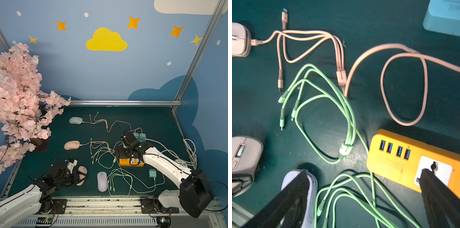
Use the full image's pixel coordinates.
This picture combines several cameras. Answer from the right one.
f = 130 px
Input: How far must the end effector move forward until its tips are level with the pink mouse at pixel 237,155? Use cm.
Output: 9.3 centimeters
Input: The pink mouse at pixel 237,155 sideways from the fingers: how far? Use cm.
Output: Left by 20.9 centimeters
